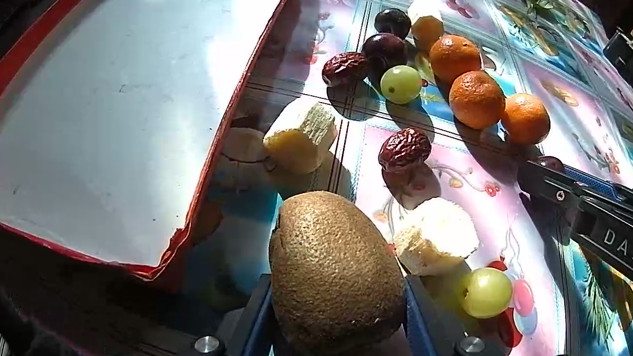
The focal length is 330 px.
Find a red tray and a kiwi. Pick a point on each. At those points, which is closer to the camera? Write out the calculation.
Red tray: pixel (217, 136), depth ≈ 12.0 cm
Kiwi: pixel (336, 272), depth ≈ 9.9 cm
Comparison: 9.9 < 12.0
Answer: kiwi
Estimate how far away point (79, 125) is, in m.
0.14
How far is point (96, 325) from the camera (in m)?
0.10
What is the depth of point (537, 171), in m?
0.16
